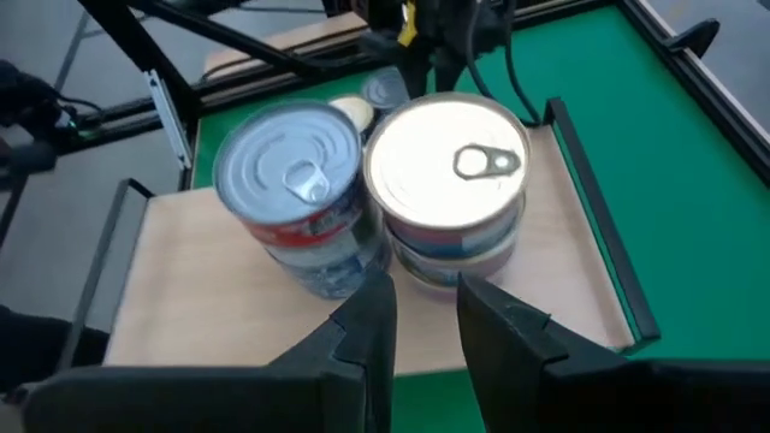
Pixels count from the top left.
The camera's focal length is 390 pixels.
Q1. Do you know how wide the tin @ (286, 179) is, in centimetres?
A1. 8.0 centimetres

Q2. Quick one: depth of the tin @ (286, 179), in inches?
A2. 8.4 inches

